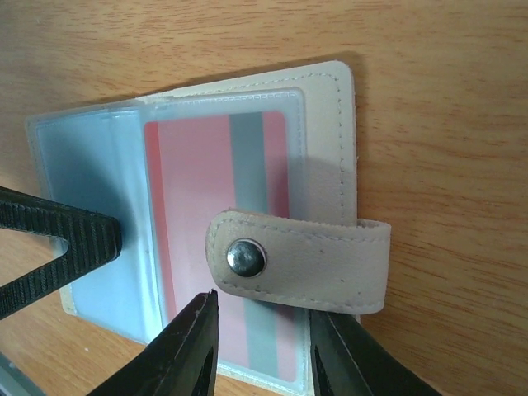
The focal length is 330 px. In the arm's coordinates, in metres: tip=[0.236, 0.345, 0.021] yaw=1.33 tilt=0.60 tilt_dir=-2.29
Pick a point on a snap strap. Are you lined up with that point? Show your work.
Snap strap: pixel (301, 261)
Going straight down, the gripper lands at: (270, 304)
Gap right in the picture ≈ 0.015 m
Gap up in the picture ≈ 0.021 m
Picture right, in the arm's axes = (cos(yaw), sin(yaw)) = (cos(1.33), sin(1.33)) = (0.238, 0.971)
Picture up, in the arm's axes = (-sin(yaw), cos(yaw)) = (-0.971, 0.238)
Move = gap right × picture right + gap up × picture up = 0.015 × (0.238, 0.971) + 0.021 × (-0.971, 0.238) = (-0.017, 0.020) m
New position = tip + move = (0.236, 0.345) + (-0.017, 0.020) = (0.219, 0.365) m
Length of the move = √((-0.017)² + 0.020²) = 0.026 m
Lined up (within 0.02 m)? 0.026 ≥ 0.02, so no
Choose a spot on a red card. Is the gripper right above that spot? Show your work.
Red card: pixel (194, 199)
Going straight down, the gripper lands at: (270, 304)
Gap right in the picture ≈ -0.028 m
Gap up in the picture ≈ 0.030 m
Picture right, in the arm's axes = (cos(yaw), sin(yaw)) = (cos(1.33), sin(1.33)) = (0.238, 0.971)
Picture up, in the arm's axes = (-sin(yaw), cos(yaw)) = (-0.971, 0.238)
Move = gap right × picture right + gap up × picture up = -0.028 × (0.238, 0.971) + 0.030 × (-0.971, 0.238) = (-0.036, -0.020) m
New position = tip + move = (0.236, 0.345) + (-0.036, -0.020) = (0.200, 0.325) m
Length of the move = √((-0.036)² + (-0.020)²) = 0.041 m
Lined up (within 0.02 m)? 0.041 ≥ 0.02, so no
